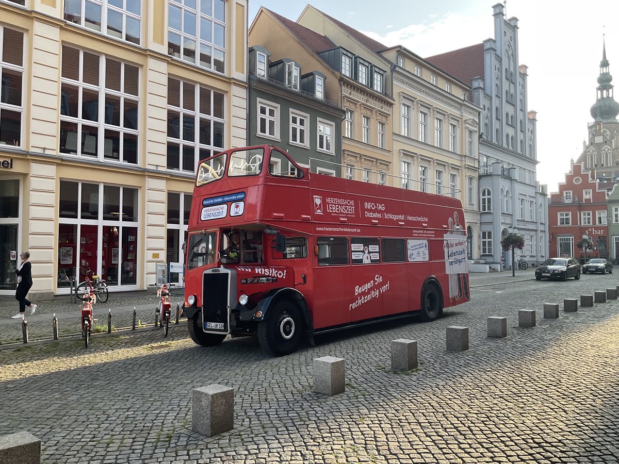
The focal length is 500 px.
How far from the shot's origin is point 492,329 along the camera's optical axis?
10820 millimetres

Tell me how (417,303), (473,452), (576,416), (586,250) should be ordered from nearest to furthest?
(473,452), (576,416), (417,303), (586,250)

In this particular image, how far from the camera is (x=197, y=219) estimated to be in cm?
1032

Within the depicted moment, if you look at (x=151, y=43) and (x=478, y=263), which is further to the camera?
(x=478, y=263)

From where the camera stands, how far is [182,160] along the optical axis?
22109 mm

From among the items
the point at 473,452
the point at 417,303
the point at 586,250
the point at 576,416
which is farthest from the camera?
the point at 586,250

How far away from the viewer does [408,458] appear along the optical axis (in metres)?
4.60

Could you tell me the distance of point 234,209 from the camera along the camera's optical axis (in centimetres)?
955

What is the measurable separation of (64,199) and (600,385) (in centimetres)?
1746

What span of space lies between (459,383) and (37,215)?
50.8 ft

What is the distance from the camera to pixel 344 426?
5.42 m

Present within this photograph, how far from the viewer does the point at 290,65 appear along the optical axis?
2789cm

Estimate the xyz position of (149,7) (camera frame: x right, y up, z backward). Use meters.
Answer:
(-6.53, 9.19, -20.56)

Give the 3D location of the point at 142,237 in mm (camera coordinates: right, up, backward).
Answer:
(-6779, -240, -20359)

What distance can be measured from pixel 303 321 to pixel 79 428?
5.00 m

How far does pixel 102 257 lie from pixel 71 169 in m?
3.51

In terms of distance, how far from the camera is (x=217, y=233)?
31.6ft

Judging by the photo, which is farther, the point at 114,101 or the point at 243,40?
the point at 243,40

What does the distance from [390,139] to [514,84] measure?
26034mm

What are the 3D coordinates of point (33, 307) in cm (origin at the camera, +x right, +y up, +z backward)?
(-771, -210, -1405)

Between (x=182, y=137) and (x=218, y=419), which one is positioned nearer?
(x=218, y=419)

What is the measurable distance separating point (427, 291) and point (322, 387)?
25.7 feet

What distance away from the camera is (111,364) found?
859cm
